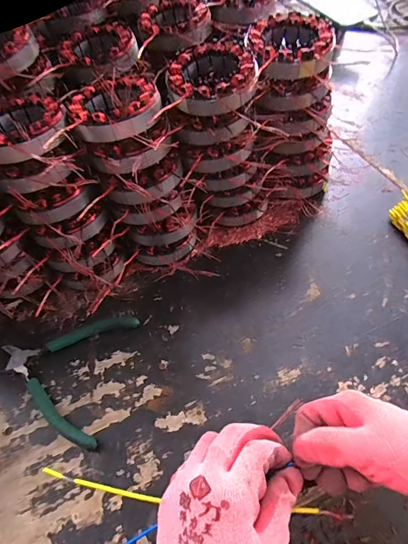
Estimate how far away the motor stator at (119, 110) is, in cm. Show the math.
Opposite edges: (66, 107), (161, 107)
True span across the view ≈ 9.1 cm
Span in the image = 161 - 66 = 95 px
Focal length ≈ 370 px
Depth = focal length × true span / span in the image = 370 × 9.1 / 95 = 35.4 cm
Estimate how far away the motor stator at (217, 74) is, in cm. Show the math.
Opposite edges: (165, 77), (258, 77)
True span across the view ≈ 9.1 cm
Span in the image = 258 - 165 = 93 px
Depth = focal length × true span / span in the image = 370 × 9.1 / 93 = 36.2 cm
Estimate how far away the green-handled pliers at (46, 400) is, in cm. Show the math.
Opposite edges: (5, 368), (139, 321)
True span across the view ≈ 14.6 cm
Span in the image = √((139 - 5)² + (368 - 321)²) = 142 px
Depth = focal length × true span / span in the image = 370 × 14.6 / 142 = 38.0 cm
